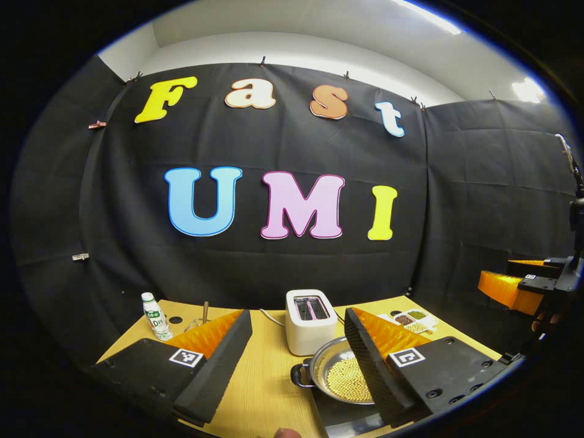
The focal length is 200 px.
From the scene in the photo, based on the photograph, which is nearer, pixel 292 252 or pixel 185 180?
pixel 185 180

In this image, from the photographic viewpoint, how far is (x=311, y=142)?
2.647 ft

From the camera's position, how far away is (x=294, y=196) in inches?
32.24

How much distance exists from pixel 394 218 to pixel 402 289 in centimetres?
52.4

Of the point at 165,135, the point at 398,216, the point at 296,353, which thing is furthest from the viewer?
the point at 398,216

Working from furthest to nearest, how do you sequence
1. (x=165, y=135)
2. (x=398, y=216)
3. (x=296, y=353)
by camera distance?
(x=398, y=216)
(x=165, y=135)
(x=296, y=353)

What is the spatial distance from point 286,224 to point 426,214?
0.832 m

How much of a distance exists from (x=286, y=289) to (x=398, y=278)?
64.8 centimetres

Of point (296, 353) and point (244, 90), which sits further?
point (244, 90)

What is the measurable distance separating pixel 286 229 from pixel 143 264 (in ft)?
2.306

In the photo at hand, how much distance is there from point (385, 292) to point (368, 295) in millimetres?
120

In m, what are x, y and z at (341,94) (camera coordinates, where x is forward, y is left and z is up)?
(0.807, -0.246, 0.740)

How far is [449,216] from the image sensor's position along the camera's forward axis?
0.827 metres

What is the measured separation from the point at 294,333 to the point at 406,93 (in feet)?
5.211

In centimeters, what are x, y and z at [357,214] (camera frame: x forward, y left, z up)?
(87.7, -30.1, 2.5)

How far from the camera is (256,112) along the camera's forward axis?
0.741m

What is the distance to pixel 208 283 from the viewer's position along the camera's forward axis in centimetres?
78.2

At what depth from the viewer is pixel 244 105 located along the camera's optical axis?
0.728 m

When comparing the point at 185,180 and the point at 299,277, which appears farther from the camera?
the point at 299,277

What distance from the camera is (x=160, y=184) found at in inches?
27.23

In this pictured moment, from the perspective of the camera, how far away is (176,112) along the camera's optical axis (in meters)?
0.659

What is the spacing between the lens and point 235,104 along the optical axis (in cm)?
71.9

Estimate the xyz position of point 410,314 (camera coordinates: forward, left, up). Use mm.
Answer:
(552, -439, -403)
